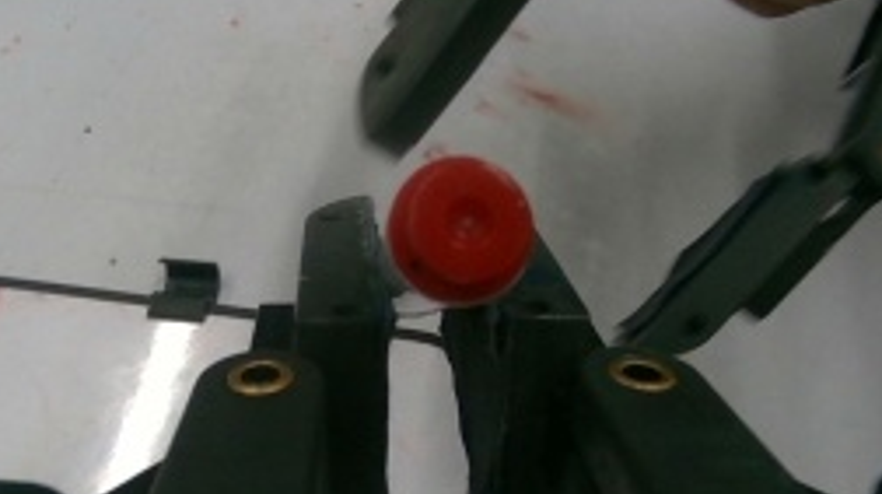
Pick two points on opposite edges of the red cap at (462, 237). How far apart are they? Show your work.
Real span ≈ 1.4 cm
Opposite edges: (462, 155), (462, 303)
Span in pixels = 303 - 155 = 148 px
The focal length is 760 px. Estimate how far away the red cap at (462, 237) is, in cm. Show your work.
Depth = focal length * real span / span in pixels = 760 * 1.4 / 148 = 7.2 cm
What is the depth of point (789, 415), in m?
0.197
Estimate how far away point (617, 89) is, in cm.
25.9
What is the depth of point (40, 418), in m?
0.197
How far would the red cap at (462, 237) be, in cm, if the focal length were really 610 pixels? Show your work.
Depth = focal length * real span / span in pixels = 610 * 1.4 / 148 = 5.8 cm
